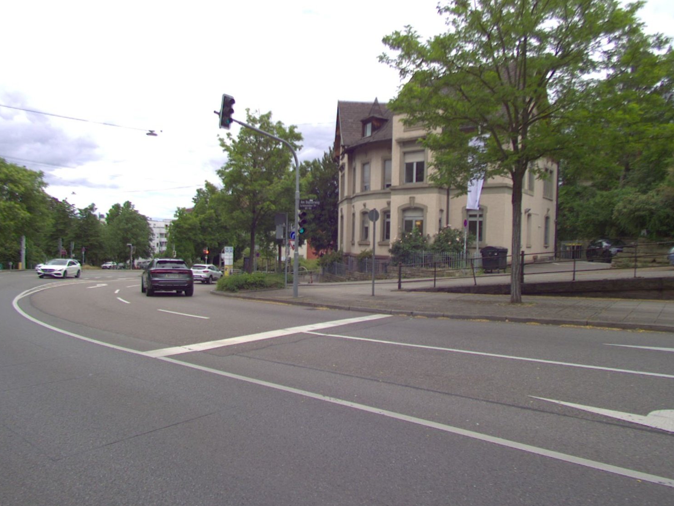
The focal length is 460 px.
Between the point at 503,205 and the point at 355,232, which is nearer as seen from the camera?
the point at 503,205

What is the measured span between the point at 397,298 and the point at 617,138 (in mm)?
7185

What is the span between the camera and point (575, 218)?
42375 millimetres

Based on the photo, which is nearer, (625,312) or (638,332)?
(638,332)

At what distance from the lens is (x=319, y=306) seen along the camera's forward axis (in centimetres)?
1424

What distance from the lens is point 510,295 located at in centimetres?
1424

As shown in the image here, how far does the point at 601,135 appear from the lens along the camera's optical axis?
11.5 m

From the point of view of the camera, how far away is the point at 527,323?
991 centimetres

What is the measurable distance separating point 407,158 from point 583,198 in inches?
934

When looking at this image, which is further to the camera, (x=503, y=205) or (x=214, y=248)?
(x=214, y=248)

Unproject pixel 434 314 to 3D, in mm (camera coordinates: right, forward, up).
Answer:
(2416, 11399, -1466)

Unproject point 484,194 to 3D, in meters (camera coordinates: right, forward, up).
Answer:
(8.94, 28.00, 3.46)

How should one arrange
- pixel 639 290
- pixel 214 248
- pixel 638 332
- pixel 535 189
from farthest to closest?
pixel 214 248 → pixel 535 189 → pixel 639 290 → pixel 638 332

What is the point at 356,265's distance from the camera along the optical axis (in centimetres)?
3230

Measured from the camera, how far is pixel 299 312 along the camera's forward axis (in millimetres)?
13078

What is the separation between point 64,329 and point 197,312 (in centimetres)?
390

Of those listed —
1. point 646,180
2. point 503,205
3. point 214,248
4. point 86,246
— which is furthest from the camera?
point 214,248

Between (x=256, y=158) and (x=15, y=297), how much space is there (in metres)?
11.9

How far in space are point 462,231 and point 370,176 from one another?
353 inches

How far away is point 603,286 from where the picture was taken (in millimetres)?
12934

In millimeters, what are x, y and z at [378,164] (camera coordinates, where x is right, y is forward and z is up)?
(2928, 32587, 6125)

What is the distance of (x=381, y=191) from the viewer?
32.4 m

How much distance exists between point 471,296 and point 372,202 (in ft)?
63.3
